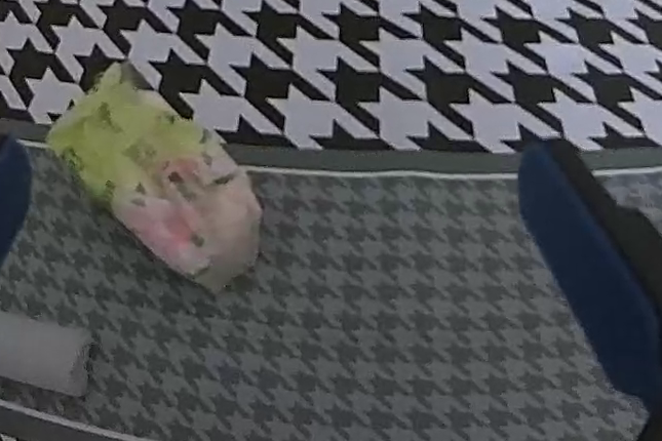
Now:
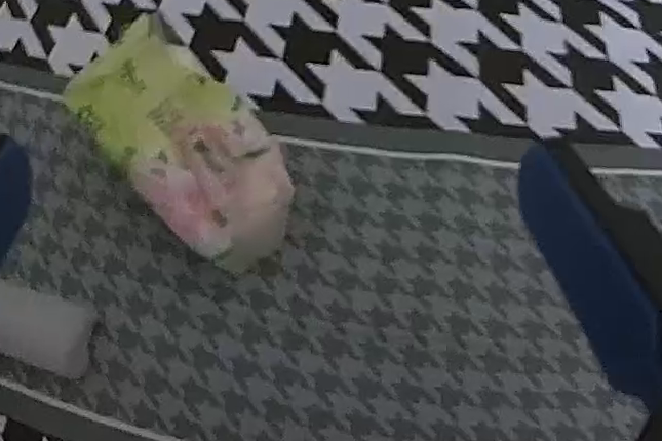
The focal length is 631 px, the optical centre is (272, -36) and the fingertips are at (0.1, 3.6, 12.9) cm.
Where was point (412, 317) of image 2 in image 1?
[379, 318]
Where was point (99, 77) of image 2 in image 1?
[78, 120]
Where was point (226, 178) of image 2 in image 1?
[200, 204]
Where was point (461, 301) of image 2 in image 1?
[424, 300]
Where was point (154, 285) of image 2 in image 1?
[141, 307]
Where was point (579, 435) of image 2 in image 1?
[548, 414]
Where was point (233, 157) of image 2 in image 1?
[204, 185]
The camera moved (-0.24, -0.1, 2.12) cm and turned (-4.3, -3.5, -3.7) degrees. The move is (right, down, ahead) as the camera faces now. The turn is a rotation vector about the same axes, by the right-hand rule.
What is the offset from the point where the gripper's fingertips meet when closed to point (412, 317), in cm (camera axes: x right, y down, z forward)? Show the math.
Match in image 1: (379, 318)
Lens distortion: significant, but it mostly cancels in the depth
Corrected for the turn = (379, 318) rotated by (4.3, 3.5, 3.7) degrees = (393, 269)
Shift in y = 269 - 317 = -48 px
Pixels from centre = 269 - (-36) = 305 px
Depth = (focal length * move down - pixels from centre * move ahead) / shift = (631 * (-0.1) - 305 * 2.12) / (-48) = (-63.1 - 646.6) / (-48) = -709.7 / (-48) = 14.8 cm
Right of the camera ≈ 3.8 cm
Down from the camera ≈ 9.5 cm
From the fingertips = (right, down, depth) - fingertips = (3.8, 9.5, 14.8) - (0.1, 3.6, 12.9) = (3.7, 5.9, 1.9) cm
Between the fingers? no
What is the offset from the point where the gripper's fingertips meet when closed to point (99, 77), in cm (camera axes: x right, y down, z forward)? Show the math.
Match in image 1: (78, 120)
Lens distortion: too large to triangulate
Depth by eye ≈ 18.3 cm
Right of the camera ≈ -5.2 cm
Down from the camera ≈ 3.4 cm
From the fingertips = (right, down, depth) - fingertips = (-5.2, 3.4, 18.3) - (0.1, 3.6, 12.9) = (-5.3, -0.2, 5.4) cm
Between the fingers? no
